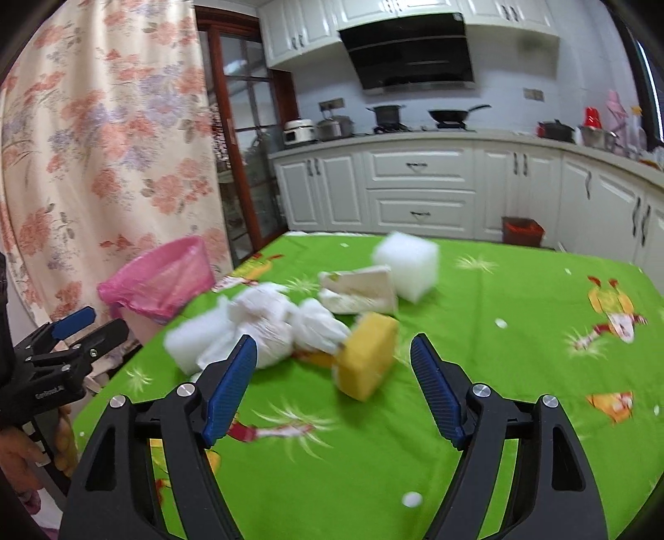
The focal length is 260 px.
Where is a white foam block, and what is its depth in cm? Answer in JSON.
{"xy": [411, 257], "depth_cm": 27.1}
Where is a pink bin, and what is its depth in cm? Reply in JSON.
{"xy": [150, 289], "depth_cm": 32.4}
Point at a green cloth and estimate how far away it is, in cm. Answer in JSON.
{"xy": [506, 312], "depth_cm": 24.2}
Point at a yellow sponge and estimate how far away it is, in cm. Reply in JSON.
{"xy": [365, 359], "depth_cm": 17.2}
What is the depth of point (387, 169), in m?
1.545
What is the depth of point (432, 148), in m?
1.336
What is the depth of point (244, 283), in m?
0.414
